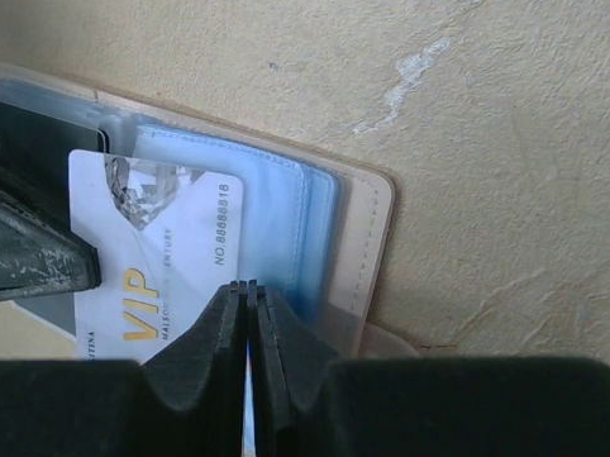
The off-center distance of the card from the gripper centerline is 3 centimeters left.
To be level with the card, the gripper must still advance 2 centimeters.
